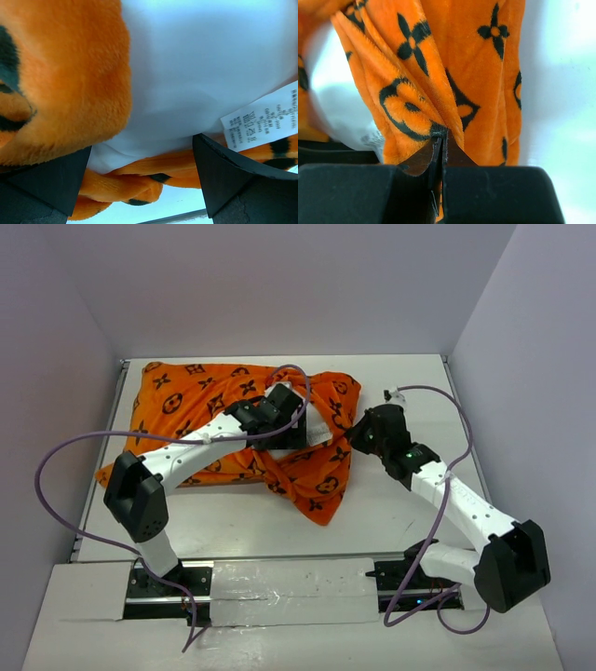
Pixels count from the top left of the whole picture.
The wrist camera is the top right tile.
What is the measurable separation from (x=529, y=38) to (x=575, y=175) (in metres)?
0.188

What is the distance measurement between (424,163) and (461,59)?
0.140 metres

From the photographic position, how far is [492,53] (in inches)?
7.93

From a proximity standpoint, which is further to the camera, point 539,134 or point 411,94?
point 539,134

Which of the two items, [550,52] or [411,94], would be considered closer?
[411,94]

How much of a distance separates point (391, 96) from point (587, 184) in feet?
0.816

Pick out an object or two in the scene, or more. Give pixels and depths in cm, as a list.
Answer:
- pillowcase (437, 69): 15.4 cm

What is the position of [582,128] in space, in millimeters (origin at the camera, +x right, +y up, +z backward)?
(160, -22, -219)

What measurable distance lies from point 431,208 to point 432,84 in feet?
0.339

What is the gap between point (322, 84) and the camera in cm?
22.6

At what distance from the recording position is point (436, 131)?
13.1cm

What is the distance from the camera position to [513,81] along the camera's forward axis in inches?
9.16

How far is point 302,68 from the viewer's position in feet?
0.733

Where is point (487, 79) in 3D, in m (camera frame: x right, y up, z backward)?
(0.039, 0.034, -0.199)

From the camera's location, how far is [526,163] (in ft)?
0.833

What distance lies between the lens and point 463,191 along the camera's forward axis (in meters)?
0.030

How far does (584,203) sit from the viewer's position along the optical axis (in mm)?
221

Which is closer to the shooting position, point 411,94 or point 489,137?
point 411,94
